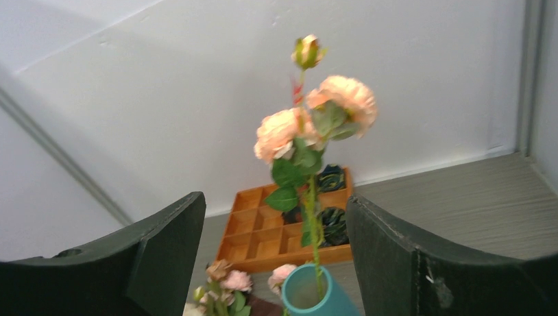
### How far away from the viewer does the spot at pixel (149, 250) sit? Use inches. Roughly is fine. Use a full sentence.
From where the picture was taken, the spot at pixel (149, 250) is about 3 inches away.

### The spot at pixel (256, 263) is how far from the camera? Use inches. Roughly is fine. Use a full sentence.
In camera coordinates, the spot at pixel (256, 263) has a depth of 27 inches.

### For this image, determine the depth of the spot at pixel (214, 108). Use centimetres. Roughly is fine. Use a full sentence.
The spot at pixel (214, 108) has a depth from the camera of 75 centimetres.

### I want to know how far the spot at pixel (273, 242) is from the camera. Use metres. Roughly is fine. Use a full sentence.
The depth of the spot at pixel (273, 242) is 0.75 metres.

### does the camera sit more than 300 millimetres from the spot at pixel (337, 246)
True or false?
true

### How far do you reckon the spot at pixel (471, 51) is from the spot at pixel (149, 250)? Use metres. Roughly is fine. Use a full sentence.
The distance separating the spot at pixel (471, 51) and the spot at pixel (149, 250) is roughly 0.70 metres.

